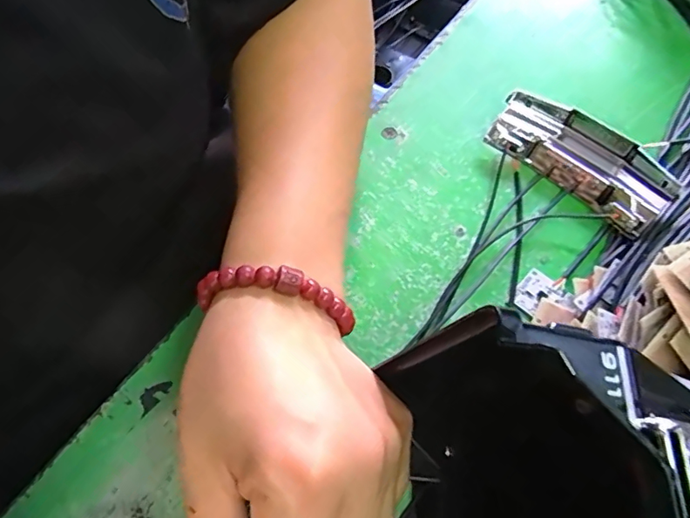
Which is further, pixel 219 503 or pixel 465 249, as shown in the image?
pixel 465 249

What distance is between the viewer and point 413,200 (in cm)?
29.5

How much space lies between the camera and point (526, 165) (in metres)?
0.301

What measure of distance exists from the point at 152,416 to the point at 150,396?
0.40 inches

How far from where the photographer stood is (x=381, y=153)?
12.28 inches

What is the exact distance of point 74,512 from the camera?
22.2 cm

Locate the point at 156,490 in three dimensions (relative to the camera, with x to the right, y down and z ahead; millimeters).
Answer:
(-84, 103, 226)

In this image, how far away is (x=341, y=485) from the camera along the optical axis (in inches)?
5.85

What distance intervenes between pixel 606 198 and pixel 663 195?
2.5 centimetres

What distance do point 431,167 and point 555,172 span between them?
0.223 feet

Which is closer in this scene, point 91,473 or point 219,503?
point 219,503

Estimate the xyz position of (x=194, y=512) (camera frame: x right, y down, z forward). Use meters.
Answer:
(-0.050, 0.084, 0.168)

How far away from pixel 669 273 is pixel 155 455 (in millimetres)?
234

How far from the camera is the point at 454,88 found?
1.103 ft

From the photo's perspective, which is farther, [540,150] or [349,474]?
[540,150]

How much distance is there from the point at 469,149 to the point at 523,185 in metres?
0.037

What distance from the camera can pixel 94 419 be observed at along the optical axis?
241 mm

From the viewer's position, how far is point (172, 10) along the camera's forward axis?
0.177 m

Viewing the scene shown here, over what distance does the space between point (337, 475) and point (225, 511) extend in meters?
0.046

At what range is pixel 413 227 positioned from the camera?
287mm

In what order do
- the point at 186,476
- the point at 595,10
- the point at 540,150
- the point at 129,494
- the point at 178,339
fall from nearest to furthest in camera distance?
1. the point at 186,476
2. the point at 129,494
3. the point at 178,339
4. the point at 540,150
5. the point at 595,10

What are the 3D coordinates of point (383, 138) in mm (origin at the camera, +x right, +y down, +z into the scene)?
(24, -74, 318)

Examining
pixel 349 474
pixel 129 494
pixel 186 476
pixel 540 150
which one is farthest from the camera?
pixel 540 150
